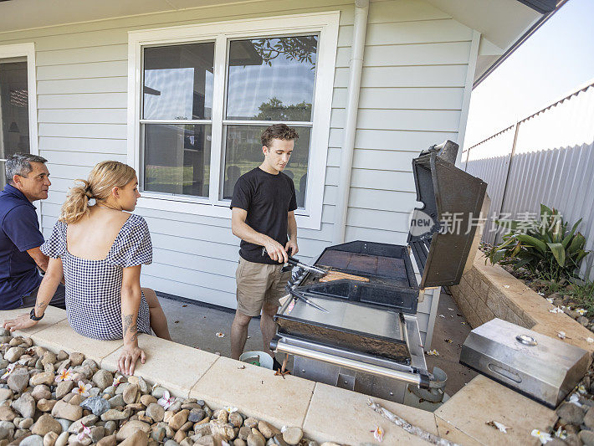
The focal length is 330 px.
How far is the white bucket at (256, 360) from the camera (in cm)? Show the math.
Endpoints: (240, 356), (273, 366)
Real size ≈ 20.5 cm
Size in pixels = √((273 − 240)² + (366 − 356)²) = 34 px
Depth = focal length × real size / size in pixels = 330 × 20.5 / 34 = 199.0 cm
